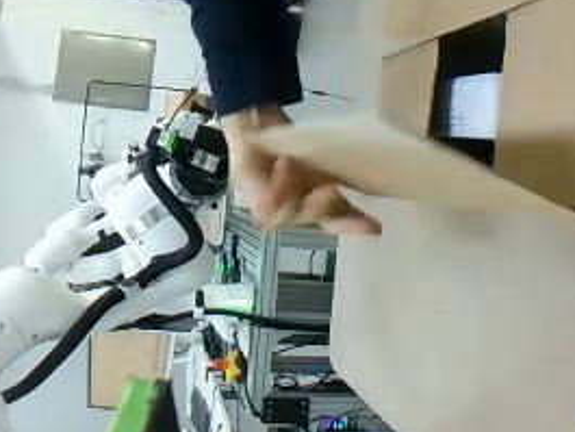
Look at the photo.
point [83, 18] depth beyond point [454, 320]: 4.08 meters
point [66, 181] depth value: 4.86 meters
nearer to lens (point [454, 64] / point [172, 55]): Point [454, 64]
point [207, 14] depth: 0.64 meters
